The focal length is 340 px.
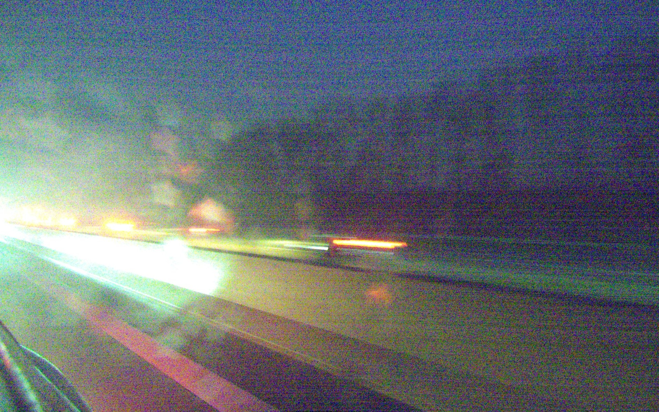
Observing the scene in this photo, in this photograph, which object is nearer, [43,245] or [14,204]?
[14,204]

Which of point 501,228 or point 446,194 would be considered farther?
point 446,194

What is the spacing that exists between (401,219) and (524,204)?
11.8 metres

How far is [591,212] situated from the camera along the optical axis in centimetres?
2765

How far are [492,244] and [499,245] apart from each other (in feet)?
1.73

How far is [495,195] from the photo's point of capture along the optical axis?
34062 millimetres

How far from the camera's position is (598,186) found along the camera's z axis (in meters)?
29.6

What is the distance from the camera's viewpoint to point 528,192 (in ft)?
107

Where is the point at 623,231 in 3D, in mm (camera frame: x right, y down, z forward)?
(21303, 1827, 24414)

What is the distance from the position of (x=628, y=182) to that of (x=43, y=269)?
38842 mm

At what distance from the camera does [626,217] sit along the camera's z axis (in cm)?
2545

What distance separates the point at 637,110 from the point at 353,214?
28078 mm

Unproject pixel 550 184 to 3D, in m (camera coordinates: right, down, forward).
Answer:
(21.39, -1.90, 32.44)

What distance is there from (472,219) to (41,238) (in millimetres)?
31603

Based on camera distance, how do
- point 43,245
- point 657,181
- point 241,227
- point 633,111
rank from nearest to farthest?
point 43,245
point 657,181
point 633,111
point 241,227

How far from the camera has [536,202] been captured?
31.1m

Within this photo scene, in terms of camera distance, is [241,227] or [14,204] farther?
[241,227]

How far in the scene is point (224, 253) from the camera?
1791cm

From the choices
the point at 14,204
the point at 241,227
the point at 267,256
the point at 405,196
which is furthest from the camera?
the point at 241,227

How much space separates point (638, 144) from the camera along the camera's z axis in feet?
99.3

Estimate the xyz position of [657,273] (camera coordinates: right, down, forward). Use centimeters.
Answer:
(1246, 250, 1281)

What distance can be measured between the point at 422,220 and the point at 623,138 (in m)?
18.6

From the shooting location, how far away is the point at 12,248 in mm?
15009
